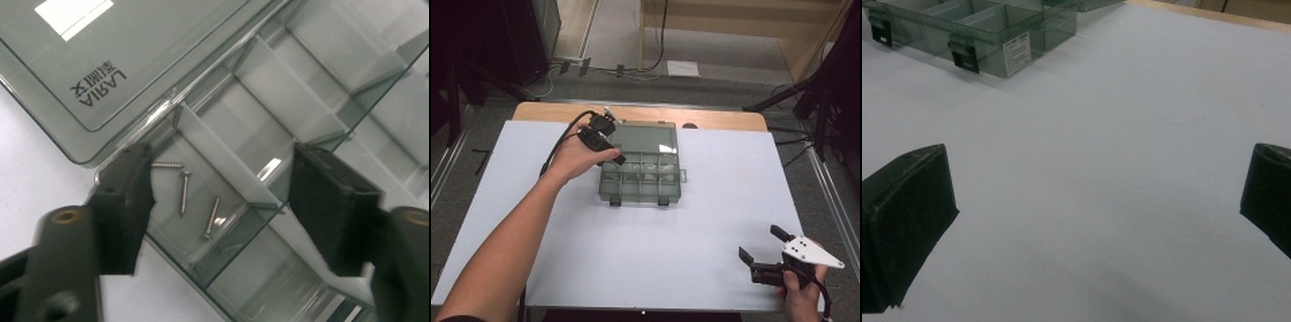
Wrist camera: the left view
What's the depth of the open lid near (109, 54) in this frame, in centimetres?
16.1

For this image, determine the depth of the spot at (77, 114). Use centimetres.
13.9

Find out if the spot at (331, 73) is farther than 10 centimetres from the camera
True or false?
True.

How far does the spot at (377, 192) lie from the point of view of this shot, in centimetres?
7.2

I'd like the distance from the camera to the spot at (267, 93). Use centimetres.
16.5

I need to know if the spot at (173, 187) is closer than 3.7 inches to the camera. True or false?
False.

